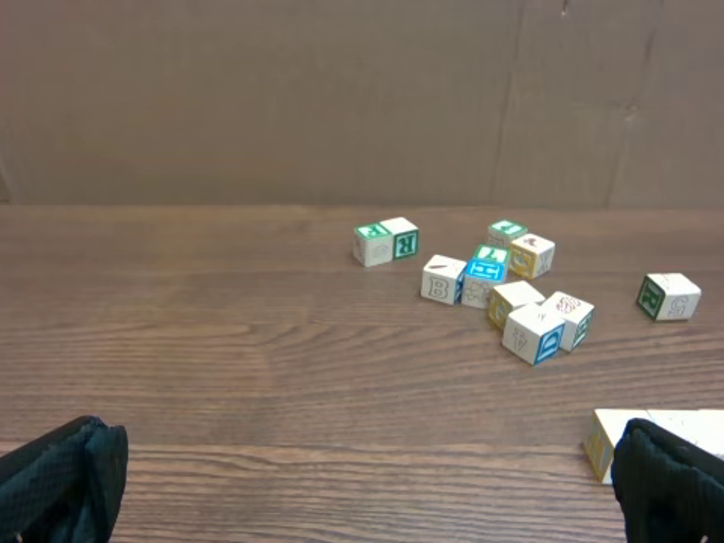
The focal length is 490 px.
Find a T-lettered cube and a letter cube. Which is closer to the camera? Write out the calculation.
T-lettered cube: at (670, 294), depth ~ 38.6 cm
Letter cube: at (536, 325), depth ~ 34.9 cm
Comparison: 34.9 < 38.6
Closer to the camera: letter cube
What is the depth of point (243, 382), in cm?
34.1
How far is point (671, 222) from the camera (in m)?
0.568
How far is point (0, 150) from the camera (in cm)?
62.9
